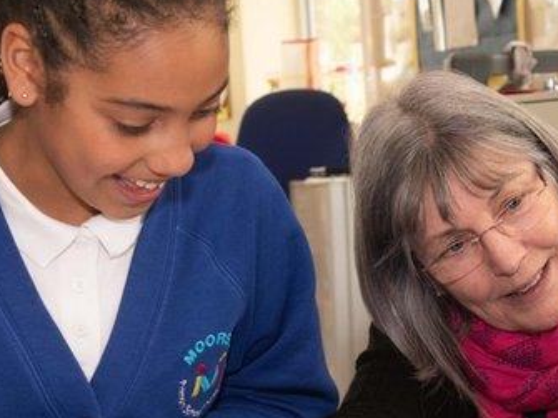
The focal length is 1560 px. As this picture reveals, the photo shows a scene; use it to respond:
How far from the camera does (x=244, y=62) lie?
794 cm

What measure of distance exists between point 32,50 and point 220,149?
0.32 m

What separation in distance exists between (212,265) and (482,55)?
81.7 inches

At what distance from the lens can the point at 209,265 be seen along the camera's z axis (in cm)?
168

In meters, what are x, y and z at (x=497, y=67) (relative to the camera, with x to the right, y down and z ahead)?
(0.51, -0.33, 3.59)

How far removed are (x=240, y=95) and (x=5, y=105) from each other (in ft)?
20.9

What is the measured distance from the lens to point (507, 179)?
179cm

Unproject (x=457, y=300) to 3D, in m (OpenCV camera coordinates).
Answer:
(0.22, 0.11, 1.90)

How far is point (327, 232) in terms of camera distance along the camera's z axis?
3.95 meters

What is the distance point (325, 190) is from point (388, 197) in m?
2.12

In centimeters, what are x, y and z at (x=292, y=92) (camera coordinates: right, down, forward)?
(4, -37, 496)

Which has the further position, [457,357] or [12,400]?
[457,357]

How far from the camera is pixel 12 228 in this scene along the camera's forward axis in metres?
1.62

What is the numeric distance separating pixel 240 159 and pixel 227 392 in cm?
27

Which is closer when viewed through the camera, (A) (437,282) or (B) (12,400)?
(B) (12,400)

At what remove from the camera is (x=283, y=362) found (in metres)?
1.77

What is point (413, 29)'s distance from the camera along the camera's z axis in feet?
20.3

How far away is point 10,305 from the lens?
157cm

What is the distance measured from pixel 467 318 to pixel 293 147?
2.99 meters

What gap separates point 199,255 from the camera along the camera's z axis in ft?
5.49
